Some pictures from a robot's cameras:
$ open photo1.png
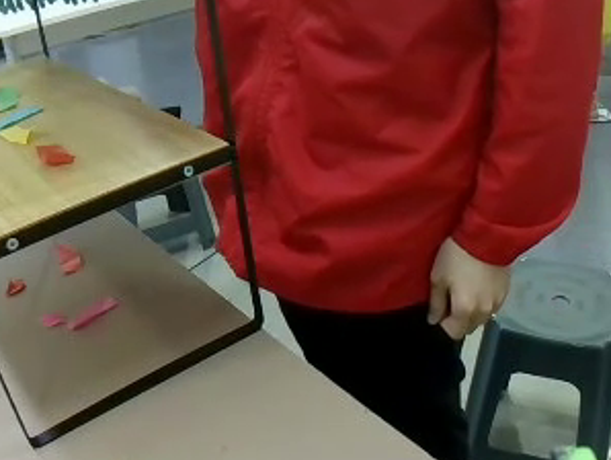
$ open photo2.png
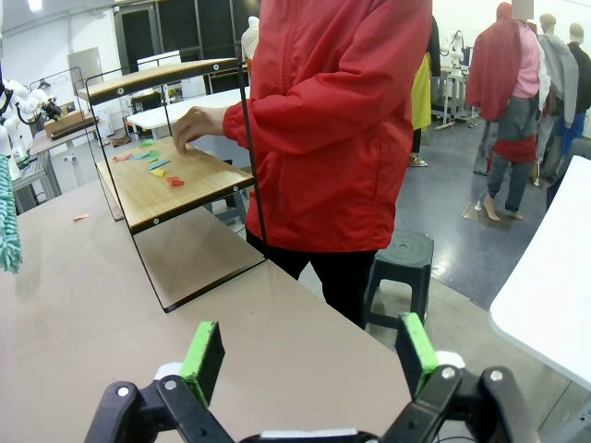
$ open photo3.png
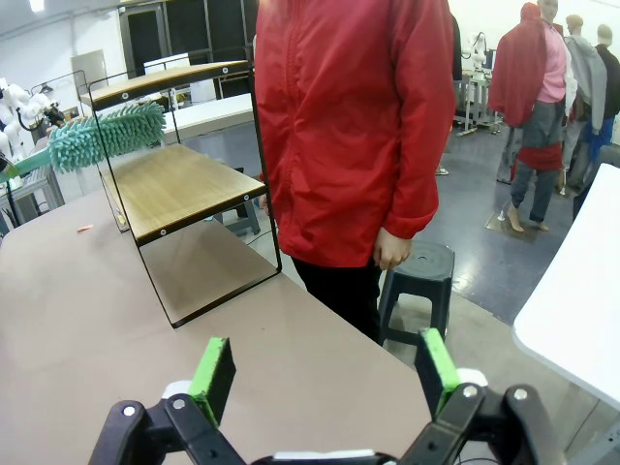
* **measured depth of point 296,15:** 23 inches.
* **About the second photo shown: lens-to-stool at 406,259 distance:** 50 inches.
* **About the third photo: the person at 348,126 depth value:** 24 inches.
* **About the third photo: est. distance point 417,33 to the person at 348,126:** 8 inches.
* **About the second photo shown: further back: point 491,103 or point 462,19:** Point 462,19.
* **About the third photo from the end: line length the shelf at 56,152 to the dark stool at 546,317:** 39 inches.
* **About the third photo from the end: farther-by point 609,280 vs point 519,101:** 32 inches.
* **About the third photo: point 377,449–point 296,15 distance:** 28 inches.
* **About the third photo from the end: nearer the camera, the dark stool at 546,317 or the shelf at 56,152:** The shelf.
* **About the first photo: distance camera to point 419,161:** 23 inches.
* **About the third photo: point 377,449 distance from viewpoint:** 13 inches.
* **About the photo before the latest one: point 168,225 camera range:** 29 inches.
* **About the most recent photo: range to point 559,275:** 20 inches.
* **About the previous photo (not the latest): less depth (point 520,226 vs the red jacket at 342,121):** The red jacket at 342,121.
